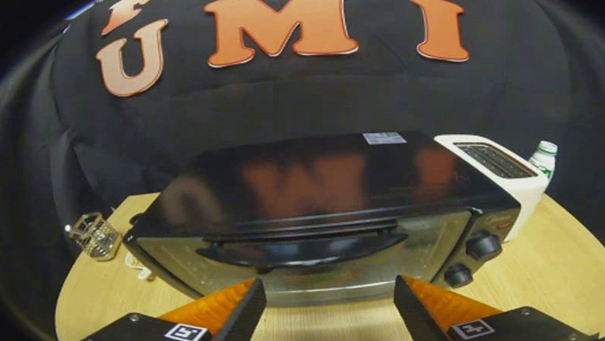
Of the white slot toaster seen at <506, 175> and the toaster oven seen at <322, 217>, the one sitting further away is the white slot toaster.
Of the surface at <159, 136> and the surface at <238, 223>, the one sitting further away is the surface at <159, 136>.
Of the surface at <416, 298> and the surface at <202, 226>, the one sitting further away is the surface at <202, 226>.
